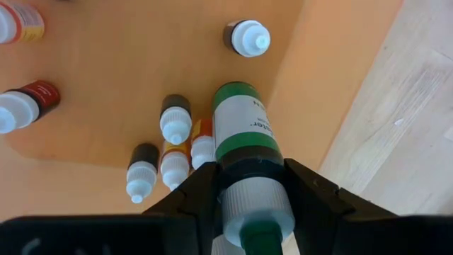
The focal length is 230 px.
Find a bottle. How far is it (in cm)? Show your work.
Location: (27, 102)
Opposite edges: (21, 88), (33, 122)
Size in pixels = √((33 - 21)² + (122 - 88)²) = 36 px
True size ≈ 1.7 cm
Depth = focal length · true size / size in pixels = 230 · 1.7 / 36 = 10.9 cm
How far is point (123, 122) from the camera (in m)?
0.154
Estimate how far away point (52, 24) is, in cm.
12.2
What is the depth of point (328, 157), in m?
0.206
